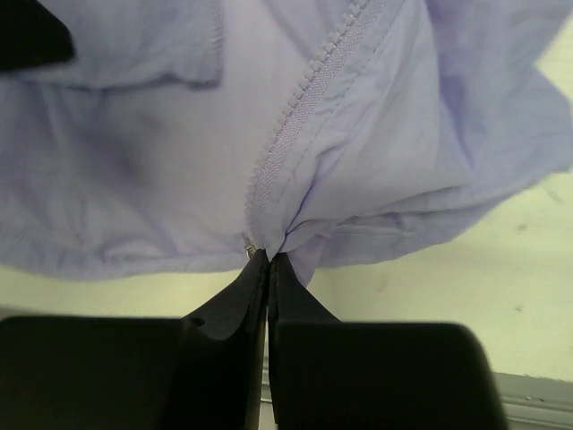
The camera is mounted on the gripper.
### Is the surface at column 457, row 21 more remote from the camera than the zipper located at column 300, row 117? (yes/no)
Yes

